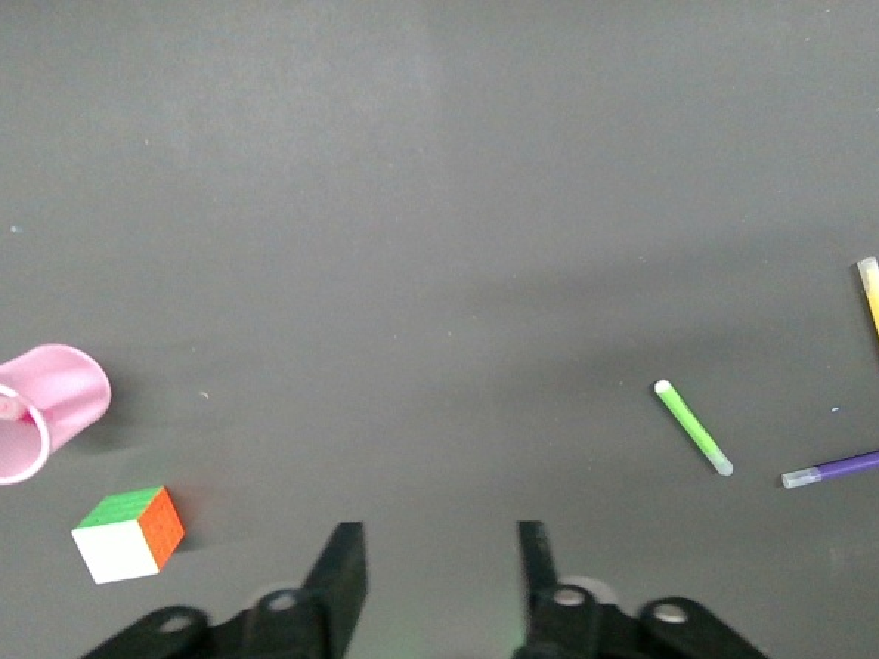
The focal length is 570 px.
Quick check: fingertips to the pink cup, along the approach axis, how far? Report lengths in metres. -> 0.287 m
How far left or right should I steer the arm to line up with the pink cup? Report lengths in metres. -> Left by 0.330 m
